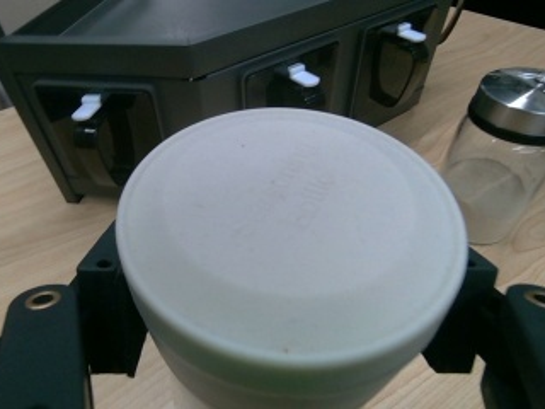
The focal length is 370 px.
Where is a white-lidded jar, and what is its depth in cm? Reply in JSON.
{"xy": [293, 241], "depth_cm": 6.7}
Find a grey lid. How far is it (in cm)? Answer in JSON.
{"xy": [528, 103], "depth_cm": 19.7}
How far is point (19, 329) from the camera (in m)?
0.061
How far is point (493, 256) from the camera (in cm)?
23.1
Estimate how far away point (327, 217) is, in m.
0.071
